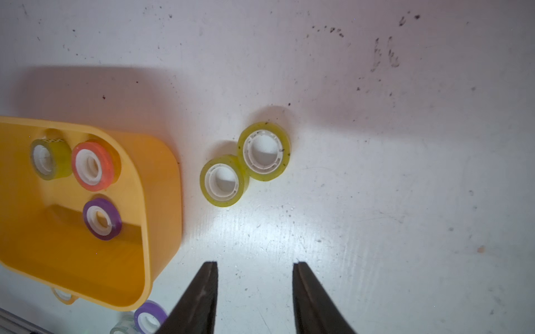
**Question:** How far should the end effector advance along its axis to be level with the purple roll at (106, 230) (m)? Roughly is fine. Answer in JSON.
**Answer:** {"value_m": 0.12}

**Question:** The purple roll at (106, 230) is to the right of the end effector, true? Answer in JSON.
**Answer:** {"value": false}

